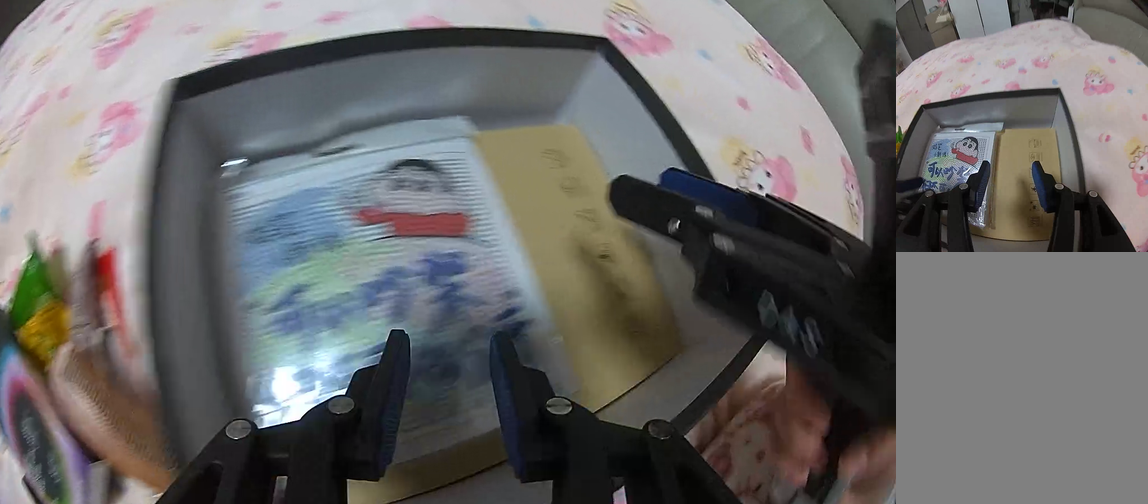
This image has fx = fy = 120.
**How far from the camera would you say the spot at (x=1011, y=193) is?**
about 17.5 cm

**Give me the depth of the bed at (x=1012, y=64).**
about 41.0 cm

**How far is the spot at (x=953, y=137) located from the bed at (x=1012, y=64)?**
about 33.6 cm

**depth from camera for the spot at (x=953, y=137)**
about 22.9 cm

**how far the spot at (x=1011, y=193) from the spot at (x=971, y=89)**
about 33.7 cm

